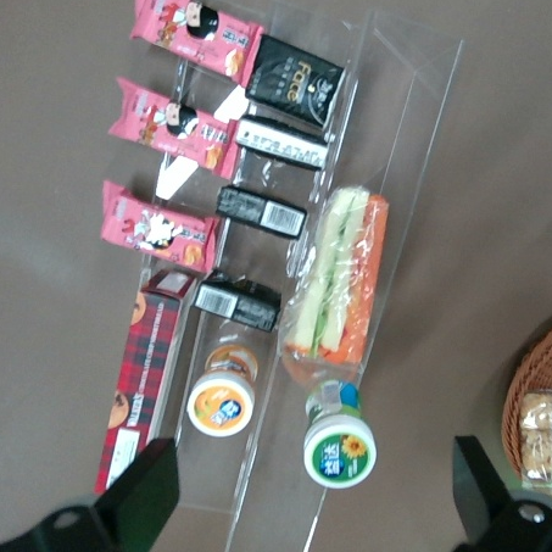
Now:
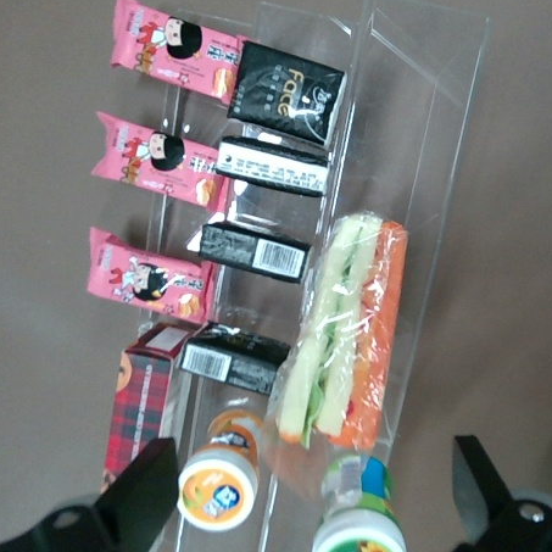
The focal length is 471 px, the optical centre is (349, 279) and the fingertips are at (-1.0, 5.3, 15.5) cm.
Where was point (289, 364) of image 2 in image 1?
[298, 300]
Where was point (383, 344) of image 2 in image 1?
[369, 288]
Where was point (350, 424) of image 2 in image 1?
[344, 345]
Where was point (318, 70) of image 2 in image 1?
[323, 64]
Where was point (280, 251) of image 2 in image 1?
[284, 213]
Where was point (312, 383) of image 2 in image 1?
[318, 313]
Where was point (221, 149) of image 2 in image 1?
[240, 125]
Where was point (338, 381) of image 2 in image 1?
[336, 313]
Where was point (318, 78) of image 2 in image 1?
[322, 72]
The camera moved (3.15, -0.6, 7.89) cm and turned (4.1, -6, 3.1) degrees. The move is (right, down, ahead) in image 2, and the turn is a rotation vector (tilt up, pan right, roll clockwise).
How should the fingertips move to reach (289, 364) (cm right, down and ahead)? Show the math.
Match in image 1: (298, 300)
Lens distortion: small
Without the rotation = (298, 300) rotated by (-4.1, 6, -3.1) degrees = (349, 335)
Disparity in x = 349 − 289 = 60 px
Pixels from centre = 349 − 349 = 0 px
Depth = (focal length × move right − pixels from centre × move ahead) / disparity = (471 × 3.15 − 0 × 7.89) / 60 = (1483.65 − 0) / 60 = 1483.65 / 60 = 24.7 cm
Right of the camera = (x − centre x) × depth / focal length = (289 − 349) × 24.7 / 471 = -3.1 cm
Down from the camera = (y − centre y) × depth / focal length = (364 − 279) × 24.7 / 471 = 4.5 cm
Offset = (right, down, depth) − fingertips = (-3.1, 4.5, 24.7) − (-1.0, 5.3, 15.5) = (-2.1, -0.8, 9.2) cm
If I closed now, would that point be between the fingertips? no
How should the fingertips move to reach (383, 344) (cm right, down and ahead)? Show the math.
Match in image 1: (369, 288)
Lens distortion: small
Without the rotation = (369, 288) rotated by (-4.1, 6, -3.1) degrees = (420, 320)
Disparity in x = 420 − 383 = 37 px
Pixels from centre = 420 − 349 = 71 px
Depth = (focal length × move right − pixels from centre × move ahead) / disparity = (471 × 3.15 − 71 × 7.89) / 37 = (1483.65 − 560.19) / 37 = 923.46 / 37 = 25.0 cm
Right of the camera = (x − centre x) × depth / focal length = (383 − 349) × 25.0 / 471 = 1.8 cm
Down from the camera = (y − centre y) × depth / focal length = (344 − 279) × 25.0 / 471 = 3.5 cm
Offset = (right, down, depth) − fingertips = (1.8, 3.5, 25.0) − (-1.0, 5.3, 15.5) = (2.8, -1.8, 9.5) cm
If I closed now, would that point be between the fingertips? no
